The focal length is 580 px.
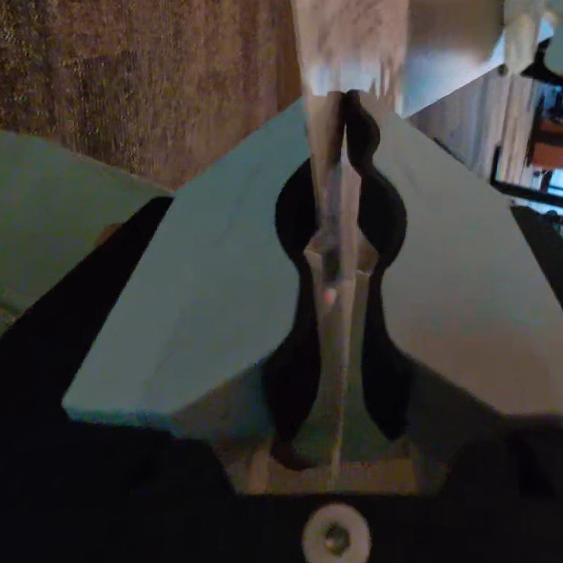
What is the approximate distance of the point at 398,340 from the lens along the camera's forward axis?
7.5 cm

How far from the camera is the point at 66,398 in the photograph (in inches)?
2.91

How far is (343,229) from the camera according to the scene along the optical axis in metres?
0.14

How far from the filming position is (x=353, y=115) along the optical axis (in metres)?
0.12

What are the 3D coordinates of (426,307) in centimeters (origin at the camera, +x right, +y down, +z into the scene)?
(2.0, 0.3, 7.9)

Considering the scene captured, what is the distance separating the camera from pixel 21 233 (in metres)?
0.49

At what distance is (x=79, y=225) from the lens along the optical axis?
0.47 meters

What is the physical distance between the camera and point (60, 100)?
3.081ft

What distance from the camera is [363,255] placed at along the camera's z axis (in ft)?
0.65

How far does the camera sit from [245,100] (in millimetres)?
1326

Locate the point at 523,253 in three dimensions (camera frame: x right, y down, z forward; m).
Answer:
(0.036, -0.005, 0.084)
